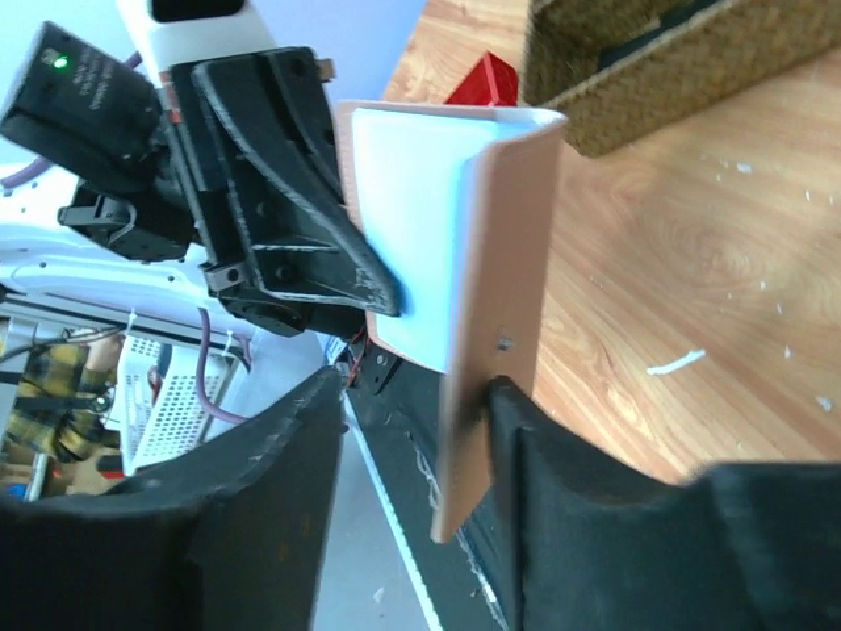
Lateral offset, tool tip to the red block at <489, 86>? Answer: Roughly 0.049 m right for the red block at <489, 86>.
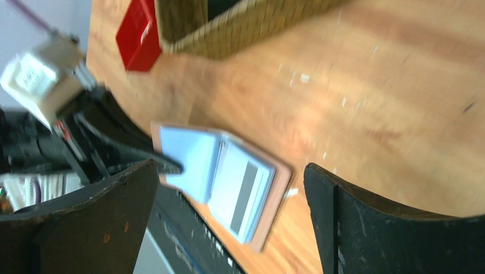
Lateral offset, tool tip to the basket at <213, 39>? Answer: Roughly 0.018 m left for the basket at <213, 39>.
